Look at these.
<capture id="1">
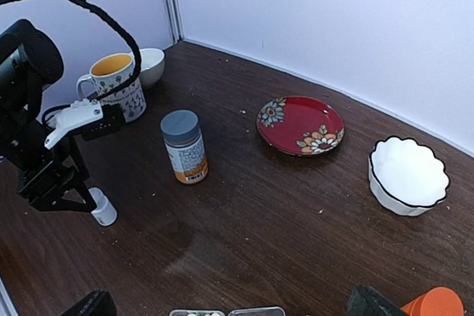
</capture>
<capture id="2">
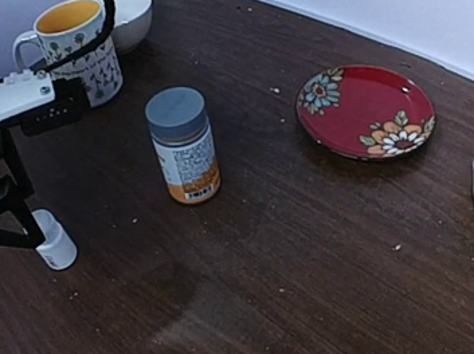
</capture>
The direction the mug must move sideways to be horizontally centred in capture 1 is right.
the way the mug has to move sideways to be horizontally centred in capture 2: right.
